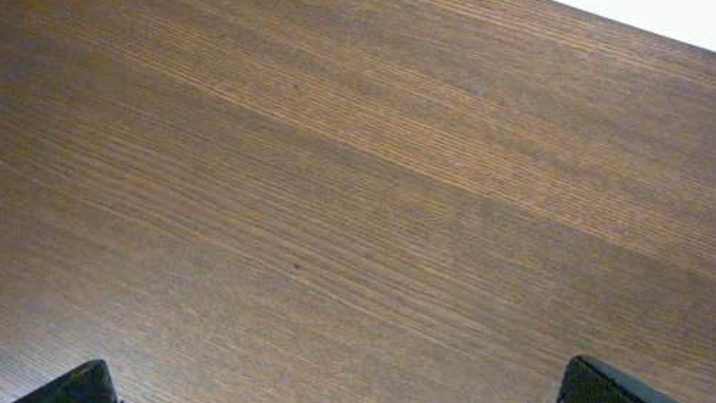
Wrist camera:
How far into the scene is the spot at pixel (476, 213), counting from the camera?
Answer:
The spot at pixel (476, 213) sits about 0.327 meters away.
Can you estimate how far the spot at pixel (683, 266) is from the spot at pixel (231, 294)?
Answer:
About 0.309 meters, straight-line.
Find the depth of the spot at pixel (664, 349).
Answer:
Looks like 0.309 meters.
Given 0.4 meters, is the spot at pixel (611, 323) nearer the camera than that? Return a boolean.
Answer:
true
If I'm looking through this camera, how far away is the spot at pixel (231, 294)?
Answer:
Maybe 0.327 meters.
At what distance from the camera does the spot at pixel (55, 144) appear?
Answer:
Close to 0.347 meters.
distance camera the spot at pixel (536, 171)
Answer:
I'd estimate 0.328 meters.
